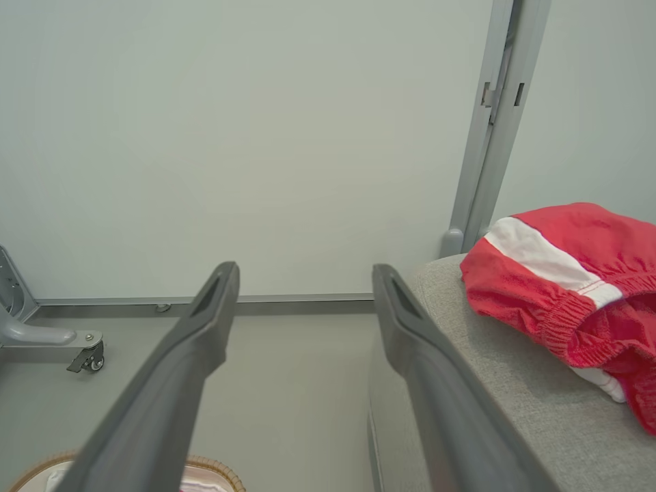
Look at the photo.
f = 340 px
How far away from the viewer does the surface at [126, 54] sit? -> Maybe 478 mm.
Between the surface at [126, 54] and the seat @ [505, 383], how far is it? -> I get 633 mm.
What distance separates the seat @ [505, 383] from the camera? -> Roughly 260 mm.
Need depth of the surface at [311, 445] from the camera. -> Approximately 538 mm.
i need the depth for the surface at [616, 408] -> Maybe 226 mm.
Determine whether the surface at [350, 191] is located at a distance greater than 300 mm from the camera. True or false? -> true
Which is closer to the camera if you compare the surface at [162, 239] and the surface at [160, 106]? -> Closer: the surface at [160, 106]
